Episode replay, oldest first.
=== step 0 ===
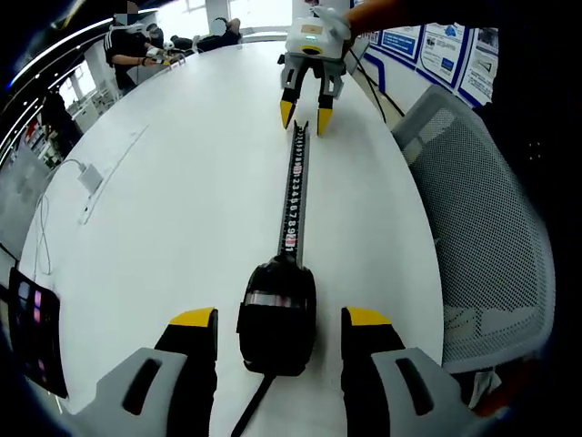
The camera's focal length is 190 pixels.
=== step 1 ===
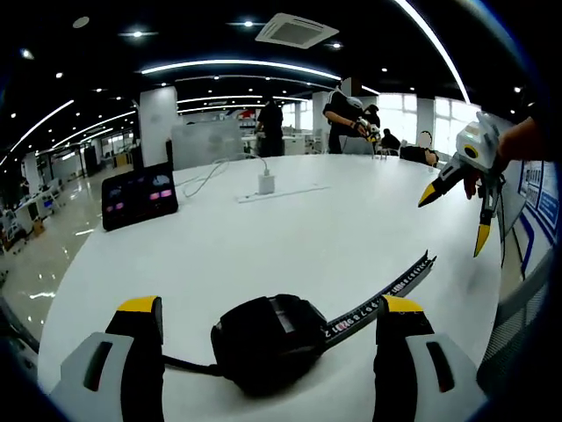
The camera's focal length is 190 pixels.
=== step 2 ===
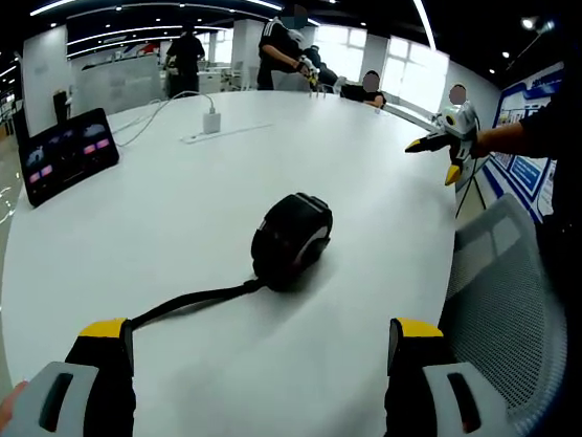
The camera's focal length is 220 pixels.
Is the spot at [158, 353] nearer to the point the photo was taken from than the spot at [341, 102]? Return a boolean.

True

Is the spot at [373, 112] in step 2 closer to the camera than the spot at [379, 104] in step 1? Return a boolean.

True

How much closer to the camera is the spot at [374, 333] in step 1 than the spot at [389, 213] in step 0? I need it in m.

0.082 m

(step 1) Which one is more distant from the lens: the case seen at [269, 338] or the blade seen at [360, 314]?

The blade

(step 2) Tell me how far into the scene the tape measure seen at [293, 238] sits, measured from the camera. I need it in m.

0.181 m

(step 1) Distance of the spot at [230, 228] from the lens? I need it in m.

0.367 m

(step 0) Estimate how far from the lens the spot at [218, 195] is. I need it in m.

0.243 m

